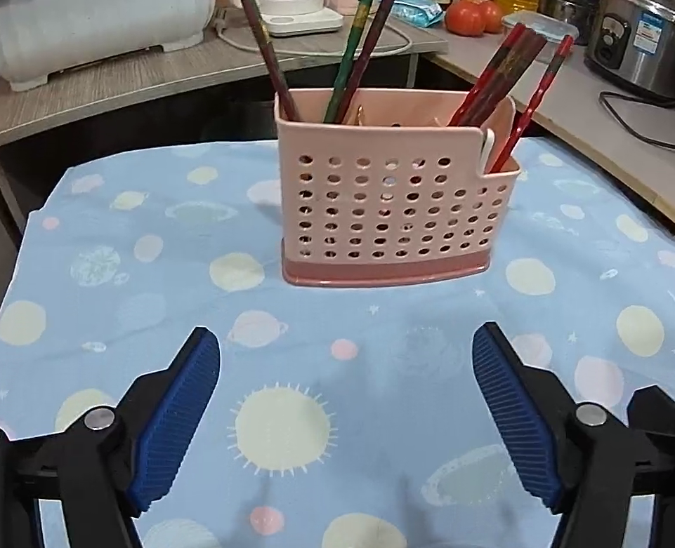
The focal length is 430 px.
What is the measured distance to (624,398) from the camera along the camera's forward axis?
0.918 ft

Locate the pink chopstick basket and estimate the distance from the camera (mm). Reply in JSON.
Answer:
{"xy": [390, 197], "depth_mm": 304}

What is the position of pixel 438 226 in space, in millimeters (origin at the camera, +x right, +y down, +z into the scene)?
(78, -36, 327)

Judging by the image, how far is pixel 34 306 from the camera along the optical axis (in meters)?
0.313

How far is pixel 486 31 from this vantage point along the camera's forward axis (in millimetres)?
812

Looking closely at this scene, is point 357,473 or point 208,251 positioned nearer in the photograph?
point 357,473

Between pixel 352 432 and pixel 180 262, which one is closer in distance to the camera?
pixel 352 432

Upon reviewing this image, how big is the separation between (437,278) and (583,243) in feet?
0.584

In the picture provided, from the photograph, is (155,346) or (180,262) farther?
(180,262)

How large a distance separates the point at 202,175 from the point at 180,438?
1.352 ft

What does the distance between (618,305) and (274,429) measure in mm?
317

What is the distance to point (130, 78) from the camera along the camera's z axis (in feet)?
1.692

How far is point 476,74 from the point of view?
2.069 ft

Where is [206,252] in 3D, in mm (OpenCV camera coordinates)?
(-118, -17, 376)

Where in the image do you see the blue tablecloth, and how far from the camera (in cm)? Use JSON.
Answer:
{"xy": [118, 292], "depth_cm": 33.6}

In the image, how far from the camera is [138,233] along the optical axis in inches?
15.20

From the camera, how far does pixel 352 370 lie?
0.304 meters

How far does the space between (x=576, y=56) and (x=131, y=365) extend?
1015 millimetres

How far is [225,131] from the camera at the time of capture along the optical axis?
0.780 m
